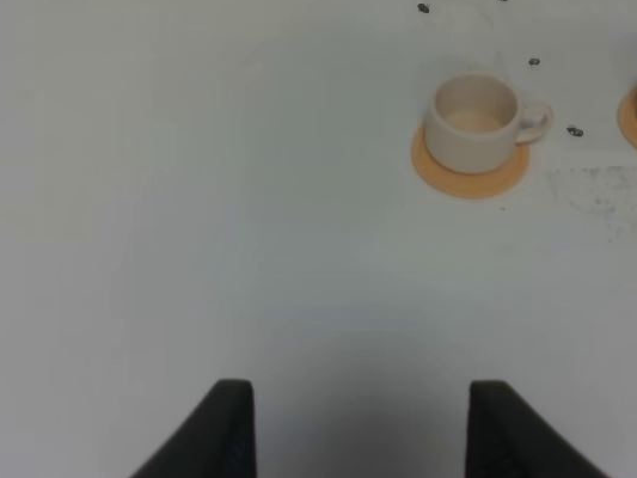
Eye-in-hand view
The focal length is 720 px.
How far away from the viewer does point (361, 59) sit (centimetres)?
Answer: 57.5 centimetres
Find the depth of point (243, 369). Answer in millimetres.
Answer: 417 millimetres
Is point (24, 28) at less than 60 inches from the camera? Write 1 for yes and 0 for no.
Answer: 1
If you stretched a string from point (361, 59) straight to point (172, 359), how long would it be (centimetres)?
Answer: 28.7 centimetres
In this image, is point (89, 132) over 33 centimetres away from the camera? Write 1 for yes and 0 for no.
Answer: 1
